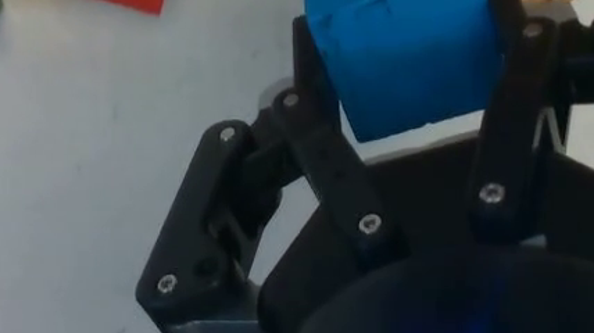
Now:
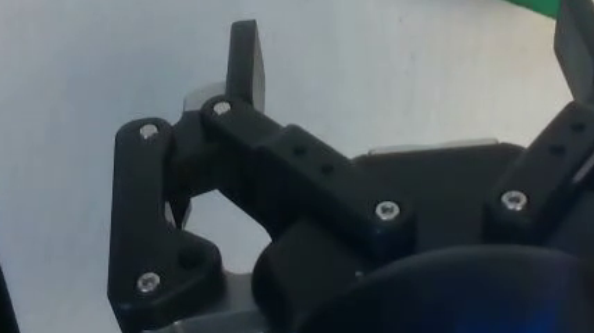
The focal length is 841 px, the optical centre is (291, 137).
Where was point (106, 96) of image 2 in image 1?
out of view
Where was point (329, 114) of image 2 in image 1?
out of view
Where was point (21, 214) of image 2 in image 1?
out of view
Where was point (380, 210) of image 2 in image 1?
moved
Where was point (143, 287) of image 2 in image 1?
moved
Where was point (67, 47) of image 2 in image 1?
out of view
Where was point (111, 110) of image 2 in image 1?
out of view
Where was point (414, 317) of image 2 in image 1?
on the gripper
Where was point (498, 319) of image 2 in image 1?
on the gripper
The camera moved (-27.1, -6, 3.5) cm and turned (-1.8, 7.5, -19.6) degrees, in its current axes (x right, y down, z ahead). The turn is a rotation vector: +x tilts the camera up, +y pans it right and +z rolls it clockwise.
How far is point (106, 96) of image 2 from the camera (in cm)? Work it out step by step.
Same point in image 1: out of view, so can't triangulate
Depth by eye ≈ 41.8 cm
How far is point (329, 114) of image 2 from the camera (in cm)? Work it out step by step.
Same point in image 1: out of view, so can't triangulate
Depth by eye ≈ 41.2 cm
